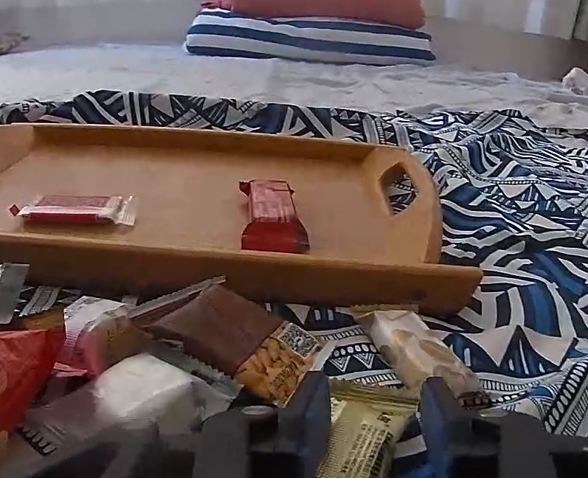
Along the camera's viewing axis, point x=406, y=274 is 257mm out.
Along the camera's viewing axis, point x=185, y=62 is 1196mm out.
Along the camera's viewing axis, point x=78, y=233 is 310mm out.
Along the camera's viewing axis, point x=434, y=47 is 1674mm out.
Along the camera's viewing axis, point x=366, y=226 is 349mm out.
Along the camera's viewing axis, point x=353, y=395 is 177mm out.
